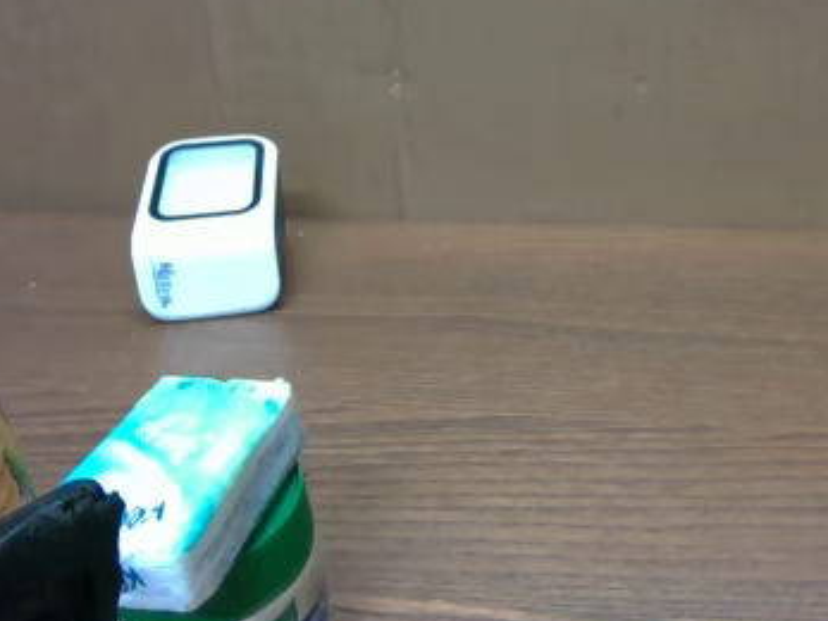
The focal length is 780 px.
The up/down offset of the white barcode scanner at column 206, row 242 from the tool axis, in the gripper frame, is 133 mm down.
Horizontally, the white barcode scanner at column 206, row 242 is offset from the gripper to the left.
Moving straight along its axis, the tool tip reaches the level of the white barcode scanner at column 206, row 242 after 374 mm.
